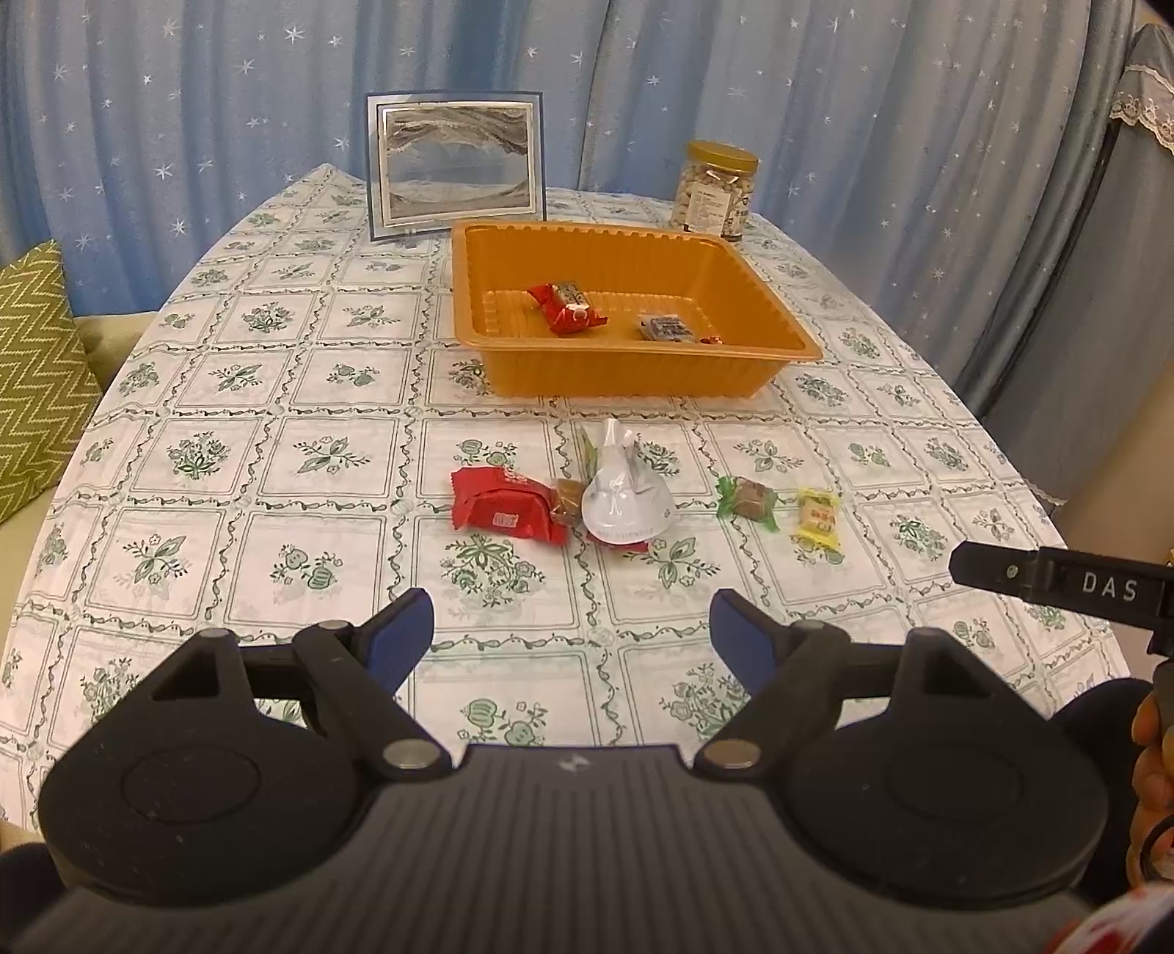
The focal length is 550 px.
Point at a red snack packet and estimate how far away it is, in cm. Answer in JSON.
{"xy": [499, 501], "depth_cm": 28.4}
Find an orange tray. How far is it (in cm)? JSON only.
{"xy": [629, 273], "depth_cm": 50.7}
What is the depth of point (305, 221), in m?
0.582
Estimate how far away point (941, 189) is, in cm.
89.9
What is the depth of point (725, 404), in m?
0.419
